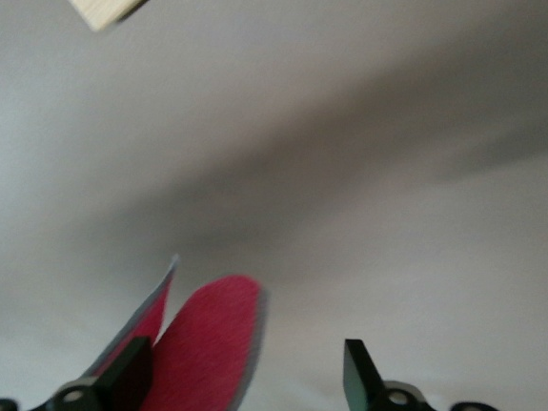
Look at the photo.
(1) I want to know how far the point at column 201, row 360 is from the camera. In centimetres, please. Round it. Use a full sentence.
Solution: The point at column 201, row 360 has a depth from the camera of 15 cm.
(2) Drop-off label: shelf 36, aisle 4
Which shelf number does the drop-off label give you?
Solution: Shelf 36
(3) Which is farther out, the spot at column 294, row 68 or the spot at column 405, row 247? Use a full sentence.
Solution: For the spot at column 294, row 68 versus the spot at column 405, row 247, the deeper object is the spot at column 405, row 247.
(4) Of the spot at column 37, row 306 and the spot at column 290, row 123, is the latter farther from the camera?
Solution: no
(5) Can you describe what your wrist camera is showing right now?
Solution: I see a plain, pale grey surface with a broad, soft shadow running across it. My two black gripper fingers are at the bottom edge, with a red, fuzzy, grey-edged item by the left one. A corner of something light and wood-coloured pokes in at the top left.
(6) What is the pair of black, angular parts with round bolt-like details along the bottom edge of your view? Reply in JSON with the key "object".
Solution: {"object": "gripper fingers"}
